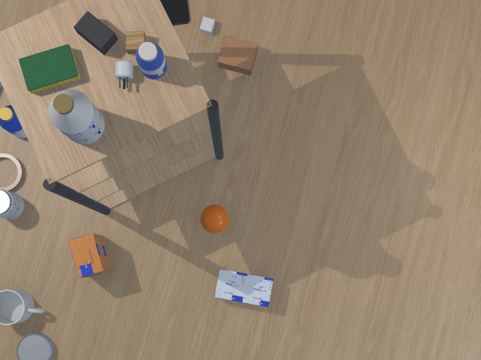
### Tell me how far into the scene the box at column 243, row 287 sits, measured from the camera. Reply in plain English.
I'd estimate 7.0ft.

### The block at column 207, row 25 or the charger at column 124, row 71, farther from camera? Reply in plain English.
It's the block.

### I'd like the distance from the camera to the spot at column 193, row 162. Reply in plain English.
It's 7.3ft away.

### So how far away from us is the spot at column 10, row 297 in this picture? Reply in plain English.
7.2ft from the camera.

### What's the depth to the spot at column 2, row 305? Reply in plain English.
Around 7.2ft.

### For this image, determine the depth of the spot at column 240, row 61. Reply in plain English.
The spot at column 240, row 61 sits about 7.2ft away.

### Where along the depth axis is the spot at column 142, row 34, counting from the camera? Reply in plain English.
I'd estimate 5.1ft.

